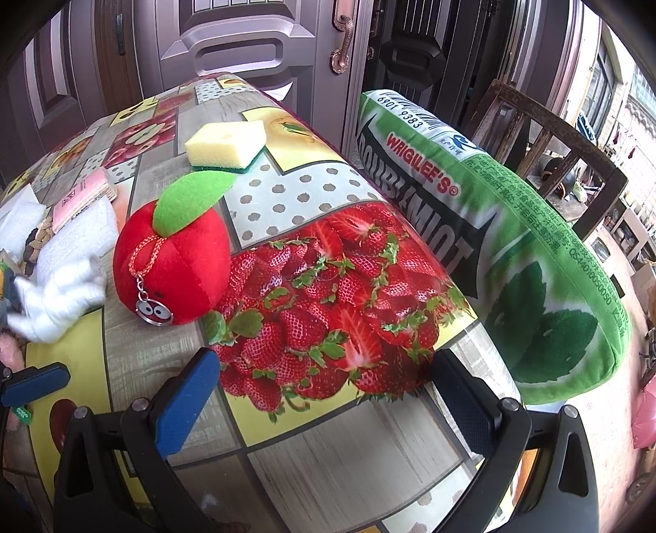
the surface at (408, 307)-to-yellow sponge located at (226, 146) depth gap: 4 cm
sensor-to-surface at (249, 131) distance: 17 cm
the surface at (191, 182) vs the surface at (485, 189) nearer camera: The surface at (191, 182)
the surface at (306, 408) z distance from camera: 10 cm
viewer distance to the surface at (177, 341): 11 cm
